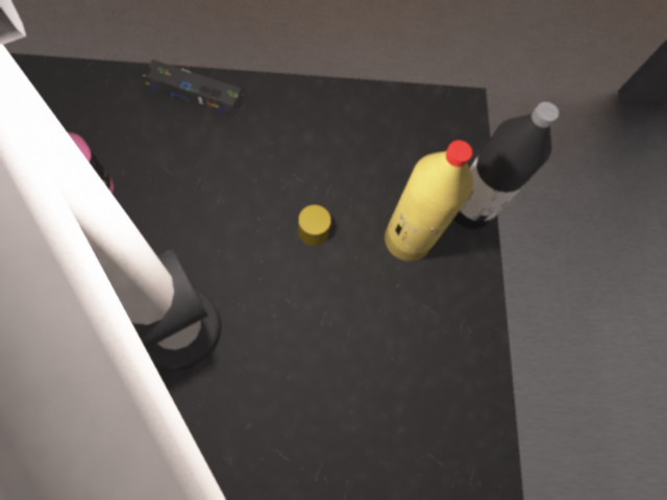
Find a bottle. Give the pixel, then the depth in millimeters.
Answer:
(508, 165), 745 millimeters

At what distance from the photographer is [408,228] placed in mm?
809

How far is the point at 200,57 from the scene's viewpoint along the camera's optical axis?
208.1cm

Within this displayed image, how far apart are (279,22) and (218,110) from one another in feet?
4.51

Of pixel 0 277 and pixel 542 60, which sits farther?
pixel 542 60

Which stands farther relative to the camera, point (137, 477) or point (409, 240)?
point (409, 240)

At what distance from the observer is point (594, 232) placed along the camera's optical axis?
6.374 feet

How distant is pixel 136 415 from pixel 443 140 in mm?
903

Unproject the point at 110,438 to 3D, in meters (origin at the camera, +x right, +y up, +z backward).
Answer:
(-0.094, -0.080, -0.214)

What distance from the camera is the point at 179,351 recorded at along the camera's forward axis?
2.640 ft

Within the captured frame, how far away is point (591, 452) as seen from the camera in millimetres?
1663

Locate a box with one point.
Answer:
[193, 88]

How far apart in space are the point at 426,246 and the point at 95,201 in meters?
0.57

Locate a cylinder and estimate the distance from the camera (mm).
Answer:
(314,225), 873 mm

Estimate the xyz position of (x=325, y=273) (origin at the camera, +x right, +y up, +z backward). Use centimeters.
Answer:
(-1.4, -4.2, -90.5)

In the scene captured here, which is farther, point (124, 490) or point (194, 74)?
point (194, 74)

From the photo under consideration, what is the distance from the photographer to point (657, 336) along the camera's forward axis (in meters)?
1.82

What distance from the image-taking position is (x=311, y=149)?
0.99 m

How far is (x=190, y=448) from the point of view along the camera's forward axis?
0.25 meters

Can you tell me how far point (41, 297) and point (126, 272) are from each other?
0.31m
